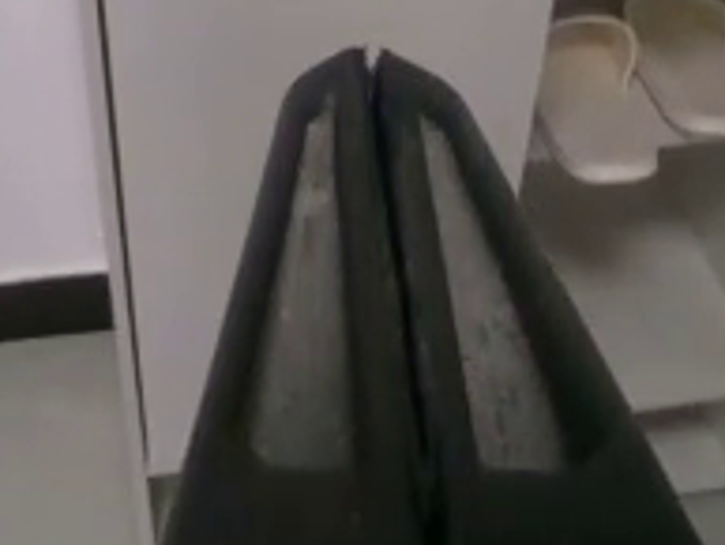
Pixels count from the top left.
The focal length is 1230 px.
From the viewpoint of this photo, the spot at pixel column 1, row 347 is 1129mm away.
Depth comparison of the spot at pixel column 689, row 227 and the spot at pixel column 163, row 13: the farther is the spot at pixel column 689, row 227.
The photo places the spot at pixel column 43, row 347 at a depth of 1134mm.
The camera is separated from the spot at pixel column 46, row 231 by 1070mm.
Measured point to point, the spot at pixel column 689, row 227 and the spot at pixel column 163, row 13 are 633mm apart.
